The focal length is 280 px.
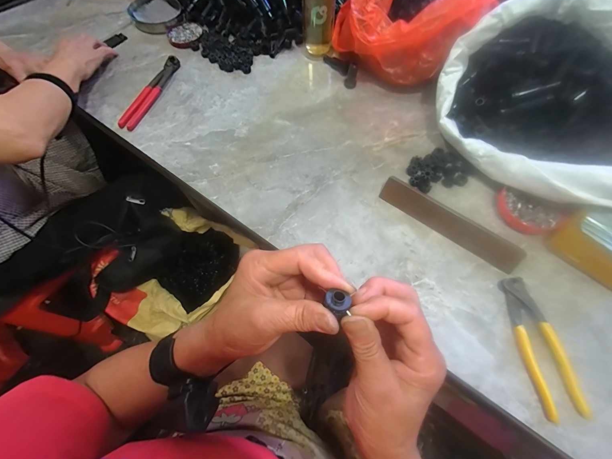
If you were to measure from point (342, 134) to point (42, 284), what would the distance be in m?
0.820

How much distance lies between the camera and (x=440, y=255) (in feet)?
1.357

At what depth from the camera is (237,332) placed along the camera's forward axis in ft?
0.704

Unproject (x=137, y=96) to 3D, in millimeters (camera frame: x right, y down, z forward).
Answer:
(-339, -268, 565)

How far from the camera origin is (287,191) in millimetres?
468

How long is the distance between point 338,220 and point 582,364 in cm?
36.2

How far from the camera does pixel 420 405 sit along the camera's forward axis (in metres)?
0.198

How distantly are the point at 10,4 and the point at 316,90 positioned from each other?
0.857 metres

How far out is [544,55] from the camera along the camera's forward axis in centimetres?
43.4

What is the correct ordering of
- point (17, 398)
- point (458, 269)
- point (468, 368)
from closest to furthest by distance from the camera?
point (17, 398)
point (468, 368)
point (458, 269)

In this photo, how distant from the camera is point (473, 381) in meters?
0.339

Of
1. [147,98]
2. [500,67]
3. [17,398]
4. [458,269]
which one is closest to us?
[17,398]

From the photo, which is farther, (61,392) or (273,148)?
(273,148)

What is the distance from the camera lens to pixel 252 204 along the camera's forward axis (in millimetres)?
460

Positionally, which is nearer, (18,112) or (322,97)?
(18,112)

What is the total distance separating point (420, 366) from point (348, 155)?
37.9 centimetres

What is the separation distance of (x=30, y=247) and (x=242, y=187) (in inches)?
20.41

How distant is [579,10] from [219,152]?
0.600 m

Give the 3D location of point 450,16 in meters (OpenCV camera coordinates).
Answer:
(0.235, -0.346, 0.451)

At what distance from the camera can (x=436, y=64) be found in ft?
1.703

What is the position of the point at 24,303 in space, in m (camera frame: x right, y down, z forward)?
(-0.737, 0.193, 0.737)

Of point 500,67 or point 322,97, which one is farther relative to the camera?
point 322,97

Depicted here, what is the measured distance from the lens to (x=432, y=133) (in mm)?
518
